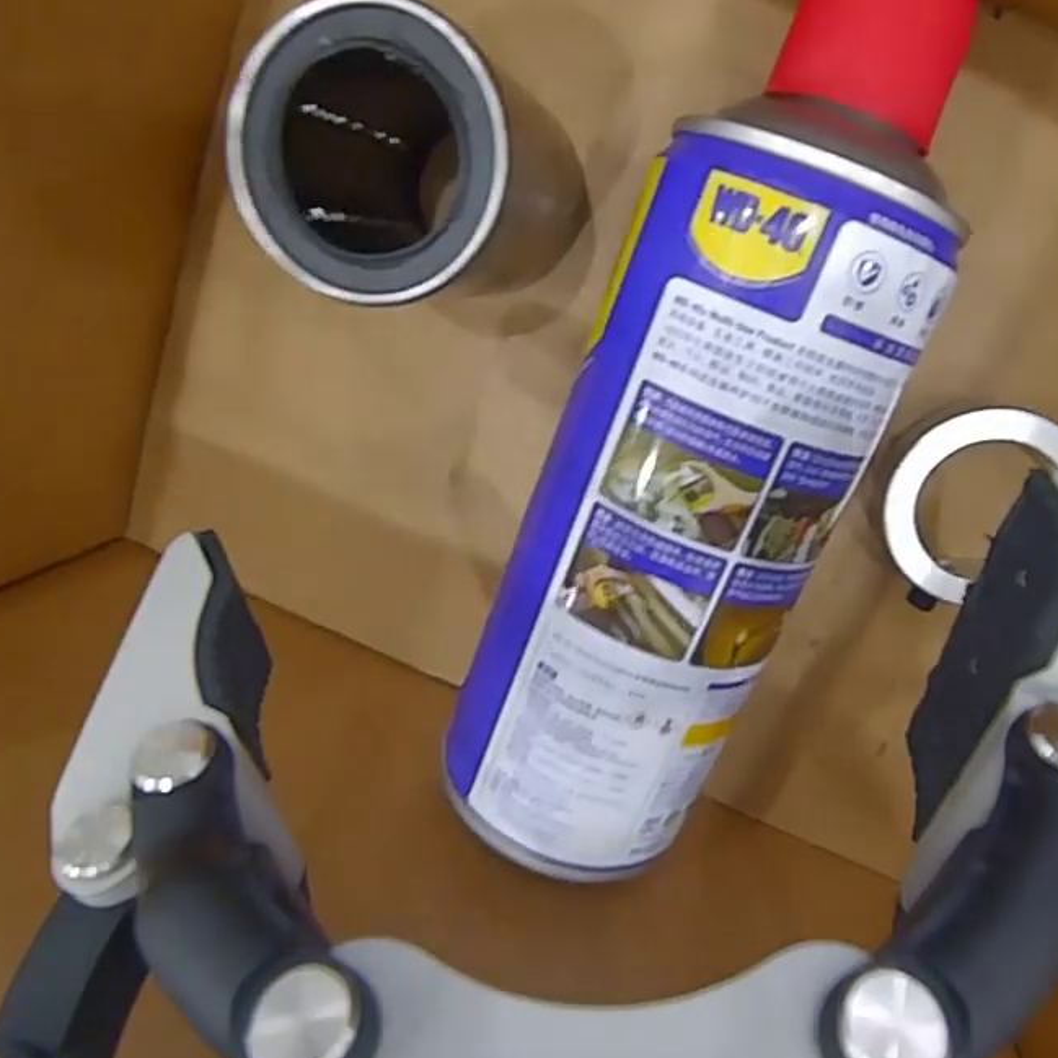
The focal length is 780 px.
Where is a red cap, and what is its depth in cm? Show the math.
Pixel: (876, 49)
Endpoints: (800, 7), (957, 69)
Size in the image = √((957 - 800)² + (69 - 7)²) = 169 px
Physical size ≈ 3.1 cm
Distance = focal length · physical size / size in the image = 780 · 3.1 / 169 = 14.3 cm
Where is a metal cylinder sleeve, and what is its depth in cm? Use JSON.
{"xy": [370, 147], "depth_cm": 15.5}
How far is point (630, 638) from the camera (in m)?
0.156
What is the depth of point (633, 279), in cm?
14.5
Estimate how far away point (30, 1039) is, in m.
0.066
